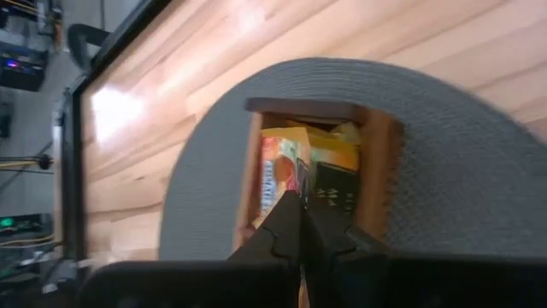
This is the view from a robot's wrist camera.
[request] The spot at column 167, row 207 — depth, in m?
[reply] Around 0.322 metres
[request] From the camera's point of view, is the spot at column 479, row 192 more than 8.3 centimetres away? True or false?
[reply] True
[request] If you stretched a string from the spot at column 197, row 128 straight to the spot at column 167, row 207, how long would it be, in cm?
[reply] Around 10.3 centimetres
